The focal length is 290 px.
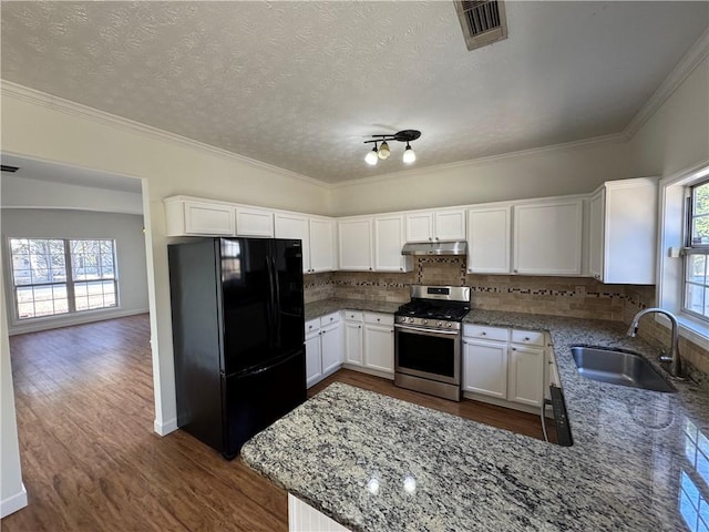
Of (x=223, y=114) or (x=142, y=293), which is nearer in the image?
(x=223, y=114)

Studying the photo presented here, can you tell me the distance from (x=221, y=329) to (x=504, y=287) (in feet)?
10.0

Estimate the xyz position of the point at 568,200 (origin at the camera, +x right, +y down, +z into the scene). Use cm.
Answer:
(209, -64, 284)

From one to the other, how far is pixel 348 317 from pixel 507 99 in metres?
2.89

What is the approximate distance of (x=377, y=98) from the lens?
2062 millimetres

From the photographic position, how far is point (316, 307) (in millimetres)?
4020

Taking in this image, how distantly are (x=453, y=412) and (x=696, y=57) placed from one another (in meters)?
3.07

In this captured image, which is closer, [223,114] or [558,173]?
[223,114]

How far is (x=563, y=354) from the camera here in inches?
82.4

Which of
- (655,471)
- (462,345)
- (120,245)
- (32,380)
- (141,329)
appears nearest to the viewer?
(655,471)

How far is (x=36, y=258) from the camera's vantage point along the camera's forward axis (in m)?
6.44

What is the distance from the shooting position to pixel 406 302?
4.09m

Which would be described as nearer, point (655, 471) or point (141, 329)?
point (655, 471)

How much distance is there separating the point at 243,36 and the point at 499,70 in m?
1.46

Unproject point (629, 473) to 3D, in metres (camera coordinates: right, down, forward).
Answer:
(0.88, 0.66, 0.93)

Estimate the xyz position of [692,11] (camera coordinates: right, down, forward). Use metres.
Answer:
(1.54, -1.16, 1.33)

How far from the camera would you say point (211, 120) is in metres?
2.38

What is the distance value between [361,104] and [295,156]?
139cm

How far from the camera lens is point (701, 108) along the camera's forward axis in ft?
5.19

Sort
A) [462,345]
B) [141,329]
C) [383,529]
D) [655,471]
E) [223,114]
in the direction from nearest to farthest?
[383,529] → [655,471] → [223,114] → [462,345] → [141,329]

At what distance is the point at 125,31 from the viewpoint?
1.42 m

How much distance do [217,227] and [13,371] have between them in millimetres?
4250

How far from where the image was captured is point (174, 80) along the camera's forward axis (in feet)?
5.98
